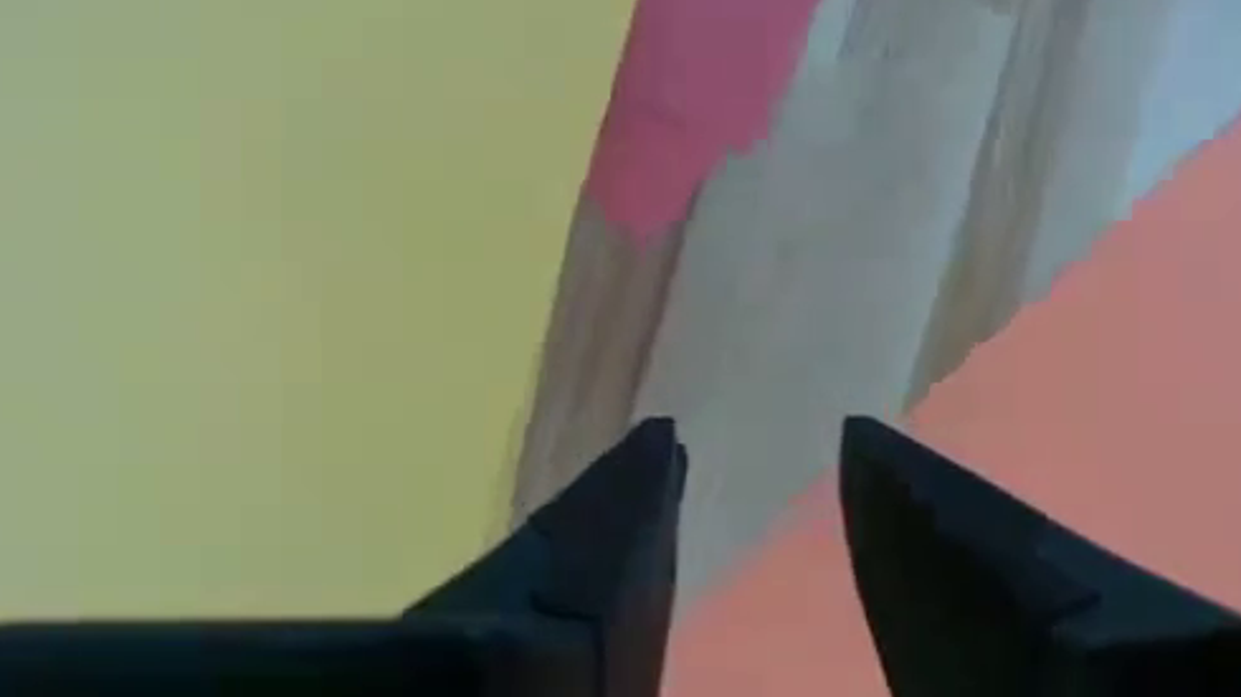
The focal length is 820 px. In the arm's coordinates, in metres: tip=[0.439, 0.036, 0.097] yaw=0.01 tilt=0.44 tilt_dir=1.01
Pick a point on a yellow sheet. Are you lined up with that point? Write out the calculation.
Yellow sheet: pixel (244, 62)
Spot straight below the gripper: (638, 403)
Gap right in the picture ≈ -0.087 m
Gap up in the picture ≈ 0.075 m
Picture right, in the arm's axes = (cos(yaw), sin(yaw)) = (cos(0.01), sin(0.01)) = (1.000, 0.010)
Picture up, in the arm's axes = (-sin(yaw), cos(yaw)) = (-0.010, 1.000)
Move = gap right × picture right + gap up × picture up = -0.087 × (1.000, 0.010) + 0.075 × (-0.010, 1.000) = (-0.088, 0.074) m
Target = tip + move = (0.439, 0.036) + (-0.088, 0.074) = (0.351, 0.110) m
Length of the move = √((-0.088)² + 0.074²) = 0.115 m
Lined up (within 0.02 m)? 0.115 ≥ 0.02, so no
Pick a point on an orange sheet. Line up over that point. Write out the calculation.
Orange sheet: pixel (1229, 404)
Spot straight below the gripper: (638, 403)
Gap right in the picture ≈ 0.184 m
Gap up in the picture ≈ -0.004 m
Picture right, in the arm's axes = (cos(yaw), sin(yaw)) = (cos(0.01), sin(0.01)) = (1.000, 0.010)
Picture up, in the arm's axes = (-sin(yaw), cos(yaw)) = (-0.010, 1.000)
Move = gap right × picture right + gap up × picture up = 0.184 × (1.000, 0.010) + (-0.004) × (-0.010, 1.000) = (0.184, -0.002) m
Target = tip + move = (0.439, 0.036) + (0.184, -0.002) = (0.623, 0.034) m
Length of the move = √(0.184² + (-0.002)²) = 0.184 m
Lined up before moving (within 0.02 m)? 0.184 ≥ 0.02, so no
